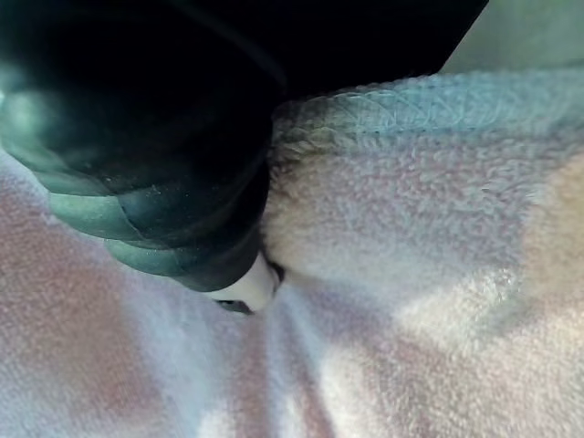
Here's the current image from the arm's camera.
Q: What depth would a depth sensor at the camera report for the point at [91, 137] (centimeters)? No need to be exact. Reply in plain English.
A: Close to 5 centimeters.
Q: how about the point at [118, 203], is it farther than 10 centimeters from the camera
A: No
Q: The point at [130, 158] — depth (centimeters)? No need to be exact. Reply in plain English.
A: That's 5 centimeters.
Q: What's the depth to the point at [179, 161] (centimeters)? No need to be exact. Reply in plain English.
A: That's 6 centimeters.
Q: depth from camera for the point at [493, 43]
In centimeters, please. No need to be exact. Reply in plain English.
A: It's about 11 centimeters away.
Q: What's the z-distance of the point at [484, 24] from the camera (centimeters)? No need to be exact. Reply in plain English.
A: Approximately 11 centimeters.
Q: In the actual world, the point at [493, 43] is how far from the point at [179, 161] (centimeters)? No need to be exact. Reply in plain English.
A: Looks like 13 centimeters.
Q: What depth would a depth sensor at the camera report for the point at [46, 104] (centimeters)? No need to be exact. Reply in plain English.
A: The camera is 4 centimeters from the point at [46, 104].
